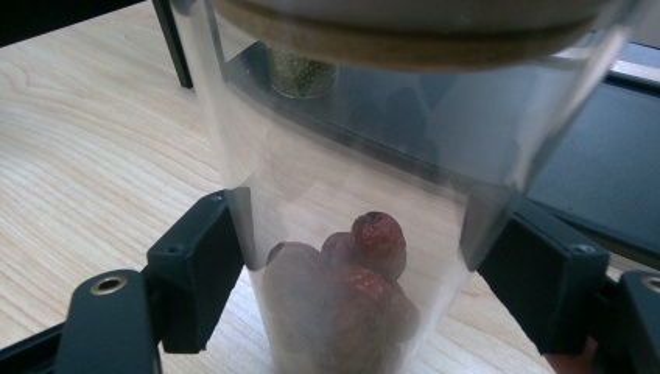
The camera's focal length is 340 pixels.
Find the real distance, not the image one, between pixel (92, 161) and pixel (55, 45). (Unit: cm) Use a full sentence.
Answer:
Between pixel (92, 161) and pixel (55, 45), the distance is 20.6 cm.
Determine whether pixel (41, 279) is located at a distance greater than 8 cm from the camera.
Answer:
Yes.
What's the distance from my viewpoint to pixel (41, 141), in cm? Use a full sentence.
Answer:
In camera coordinates, pixel (41, 141) has a depth of 23.6 cm.
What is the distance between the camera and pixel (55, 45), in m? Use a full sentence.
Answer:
The camera sees pixel (55, 45) at a depth of 0.337 m.
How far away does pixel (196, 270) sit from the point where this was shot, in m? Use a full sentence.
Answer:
The camera is separated from pixel (196, 270) by 0.069 m.
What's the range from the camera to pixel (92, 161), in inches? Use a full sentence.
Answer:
The camera is separated from pixel (92, 161) by 8.8 in.
